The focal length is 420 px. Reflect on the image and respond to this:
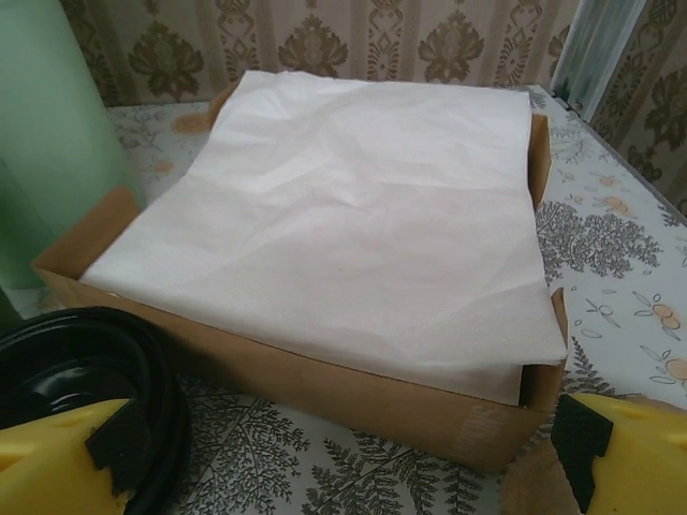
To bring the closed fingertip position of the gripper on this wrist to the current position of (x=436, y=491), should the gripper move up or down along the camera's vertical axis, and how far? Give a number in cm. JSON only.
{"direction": "down", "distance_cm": 5.8}

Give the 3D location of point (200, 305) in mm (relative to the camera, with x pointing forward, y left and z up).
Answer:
(180, 63, -21)

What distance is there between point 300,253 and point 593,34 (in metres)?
0.410

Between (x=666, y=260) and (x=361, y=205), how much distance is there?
19.6 cm

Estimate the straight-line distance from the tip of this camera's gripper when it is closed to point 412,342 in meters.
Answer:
0.078

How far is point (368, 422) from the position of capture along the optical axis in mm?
170

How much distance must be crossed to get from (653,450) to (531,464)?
0.238 feet

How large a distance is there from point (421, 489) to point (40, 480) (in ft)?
0.467

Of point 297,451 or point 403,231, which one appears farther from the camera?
point 403,231

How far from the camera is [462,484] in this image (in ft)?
0.553

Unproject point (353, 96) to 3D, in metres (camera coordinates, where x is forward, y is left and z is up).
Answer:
(0.284, -0.005, 0.109)

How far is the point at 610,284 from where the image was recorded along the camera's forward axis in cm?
24.3

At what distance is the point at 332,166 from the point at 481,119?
101 millimetres

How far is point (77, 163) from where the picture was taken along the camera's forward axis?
0.215 m

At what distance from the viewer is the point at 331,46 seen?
0.412 m

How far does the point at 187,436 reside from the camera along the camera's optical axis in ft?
0.522

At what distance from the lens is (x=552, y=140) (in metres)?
0.355

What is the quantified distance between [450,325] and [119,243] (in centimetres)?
15.7

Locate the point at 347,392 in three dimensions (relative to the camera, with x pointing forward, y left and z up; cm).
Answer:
(15.4, 0.0, -5.0)

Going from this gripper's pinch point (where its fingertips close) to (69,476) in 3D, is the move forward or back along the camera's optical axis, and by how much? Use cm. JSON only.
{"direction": "back", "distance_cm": 2.5}

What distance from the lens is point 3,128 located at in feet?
0.594

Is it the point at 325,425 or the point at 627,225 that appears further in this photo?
the point at 627,225

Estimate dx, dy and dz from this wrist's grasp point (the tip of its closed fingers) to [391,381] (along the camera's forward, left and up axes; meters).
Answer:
(0.045, -0.014, -0.005)

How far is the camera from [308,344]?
0.169 m

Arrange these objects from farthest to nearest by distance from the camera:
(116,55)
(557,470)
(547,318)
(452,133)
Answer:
(116,55)
(452,133)
(547,318)
(557,470)

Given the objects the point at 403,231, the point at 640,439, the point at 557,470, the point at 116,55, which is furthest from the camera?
the point at 116,55
